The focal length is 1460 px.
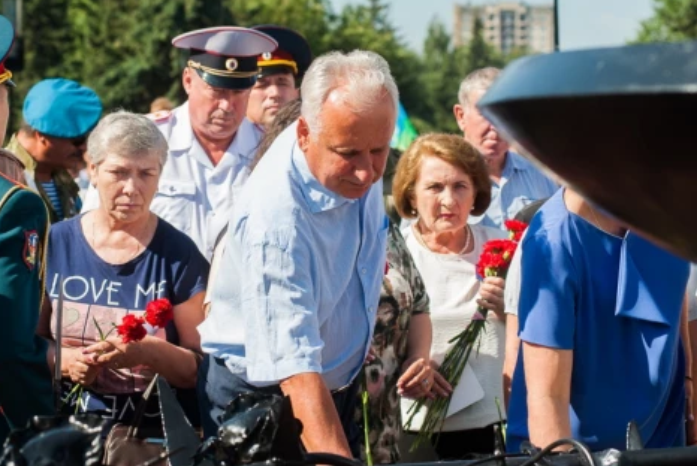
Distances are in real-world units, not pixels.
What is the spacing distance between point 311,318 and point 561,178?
6.63 ft

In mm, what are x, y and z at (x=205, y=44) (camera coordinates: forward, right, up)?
(6672, -654, 866)

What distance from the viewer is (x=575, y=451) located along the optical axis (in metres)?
2.04

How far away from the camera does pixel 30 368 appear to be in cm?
379

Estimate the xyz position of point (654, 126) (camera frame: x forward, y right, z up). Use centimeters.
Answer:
(124, 26, 9)

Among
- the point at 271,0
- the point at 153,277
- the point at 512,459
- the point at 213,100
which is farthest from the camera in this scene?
the point at 271,0

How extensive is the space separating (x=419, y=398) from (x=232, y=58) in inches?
74.4

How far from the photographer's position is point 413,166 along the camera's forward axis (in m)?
5.89

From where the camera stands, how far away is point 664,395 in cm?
358

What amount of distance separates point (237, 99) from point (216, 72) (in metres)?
0.15

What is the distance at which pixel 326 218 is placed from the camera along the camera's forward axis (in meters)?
3.58

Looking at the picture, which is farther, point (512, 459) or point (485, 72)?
point (485, 72)

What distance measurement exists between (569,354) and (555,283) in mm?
170

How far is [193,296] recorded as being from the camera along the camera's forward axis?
509 cm

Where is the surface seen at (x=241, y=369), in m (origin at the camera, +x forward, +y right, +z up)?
(3.72, -0.27, -0.35)

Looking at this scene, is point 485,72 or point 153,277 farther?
point 485,72

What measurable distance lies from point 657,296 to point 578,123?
2247mm

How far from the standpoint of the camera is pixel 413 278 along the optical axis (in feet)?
17.3

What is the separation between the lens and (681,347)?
3858 millimetres

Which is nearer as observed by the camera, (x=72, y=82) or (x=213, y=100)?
(x=213, y=100)

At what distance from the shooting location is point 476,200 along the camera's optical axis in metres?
5.99

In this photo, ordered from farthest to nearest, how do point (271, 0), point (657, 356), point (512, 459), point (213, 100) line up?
point (271, 0), point (213, 100), point (657, 356), point (512, 459)

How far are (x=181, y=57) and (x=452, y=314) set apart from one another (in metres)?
44.4
